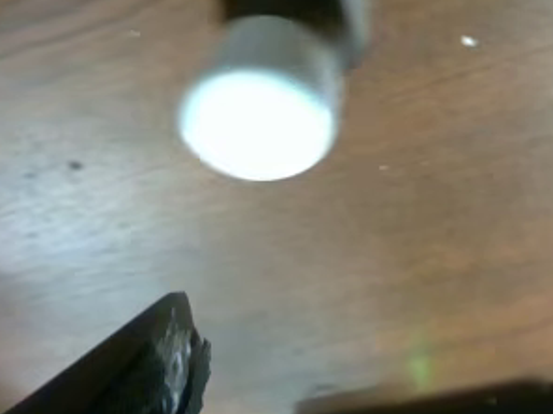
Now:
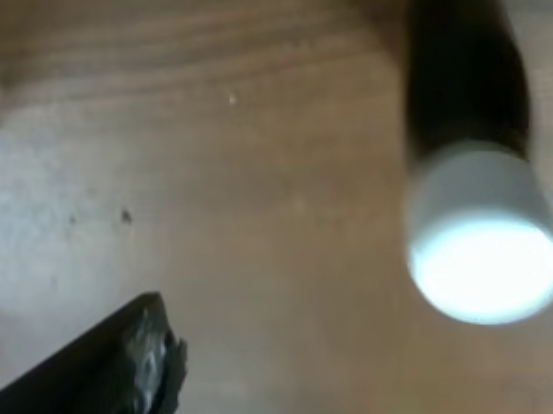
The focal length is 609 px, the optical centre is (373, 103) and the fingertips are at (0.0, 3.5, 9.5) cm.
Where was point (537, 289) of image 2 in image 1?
[317, 148]
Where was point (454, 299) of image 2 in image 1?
[251, 168]
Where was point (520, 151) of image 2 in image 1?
[309, 19]
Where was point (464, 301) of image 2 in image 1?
[257, 164]
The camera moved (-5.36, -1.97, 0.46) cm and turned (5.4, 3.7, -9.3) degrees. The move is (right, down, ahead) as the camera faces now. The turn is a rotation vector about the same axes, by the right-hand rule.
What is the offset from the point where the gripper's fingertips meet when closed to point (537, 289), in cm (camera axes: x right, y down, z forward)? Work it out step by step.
Same point in image 1: (317, 148)
Lens distortion: small
Corrected for the turn = (317, 148) rotated by (-5.4, -3.7, 9.3) degrees = (265, 194)
Disparity in x = 265 − 537 = -272 px
Pixels from centre = 265 − 373 = -108 px
Depth = (focal length × move right − pixels from centre × move ahead) / disparity = (609 × (-5.36) − (-108) × 0.46) / (-272) = (-3264.24 − (-49.68)) / (-272) = -3214.56 / (-272) = 11.8 cm
Right of the camera = (x − centre x) × depth / focal length = (537 − 373) × 11.8 / 609 = 3.2 cm
Down from the camera = (y − centre y) × depth / focal length = (289 − 103) × 11.8 / 609 = 3.6 cm
From the fingertips = (right, down, depth) − fingertips = (3.2, 3.6, 11.8) − (0.0, 3.5, 9.5) = (3.2, 0.1, 2.3) cm
Would the fingertips close on that exact spot? no
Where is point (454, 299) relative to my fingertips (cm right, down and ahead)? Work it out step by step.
Same point in image 1: (251, 168)
Lens distortion: small
Corrected for the turn = (251, 168) rotated by (-5.4, -3.7, 9.3) degrees = (194, 204)
Disparity in x = 194 − 454 = -260 px
Pixels from centre = 194 − 373 = -179 px
Depth = (focal length × move right − pixels from centre × move ahead) / disparity = (609 × (-5.36) − (-179) × 0.46) / (-260) = (-3264.24 − (-82.34)) / (-260) = -3181.9 / (-260) = 12.2 cm
Right of the camera = (x − centre x) × depth / focal length = (454 − 373) × 12.2 / 609 = 1.6 cm
Down from the camera = (y − centre y) × depth / focal length = (299 − 103) × 12.2 / 609 = 3.9 cm
From the fingertips = (right, down, depth) − fingertips = (1.6, 3.9, 12.2) − (0.0, 3.5, 9.5) = (1.6, 0.4, 2.7) cm
Would the fingertips close on that exact spot? no
